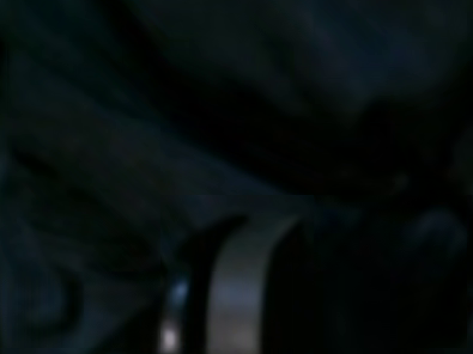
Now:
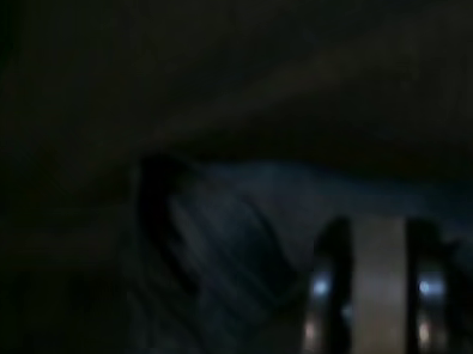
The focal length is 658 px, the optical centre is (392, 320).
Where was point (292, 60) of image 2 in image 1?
out of view
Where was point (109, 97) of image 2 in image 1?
out of view
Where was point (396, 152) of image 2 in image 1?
out of view
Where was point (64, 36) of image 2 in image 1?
out of view
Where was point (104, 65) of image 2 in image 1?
out of view
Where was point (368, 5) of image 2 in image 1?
out of view
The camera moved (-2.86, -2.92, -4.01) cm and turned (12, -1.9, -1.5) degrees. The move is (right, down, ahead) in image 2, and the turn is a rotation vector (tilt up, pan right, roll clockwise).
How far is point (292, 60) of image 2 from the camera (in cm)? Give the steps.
In image 1: out of view, so can't triangulate
Depth by eye ≈ 24.2 cm
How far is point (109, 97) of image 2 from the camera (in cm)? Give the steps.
In image 1: out of view, so can't triangulate
Depth by eye ≈ 30.1 cm
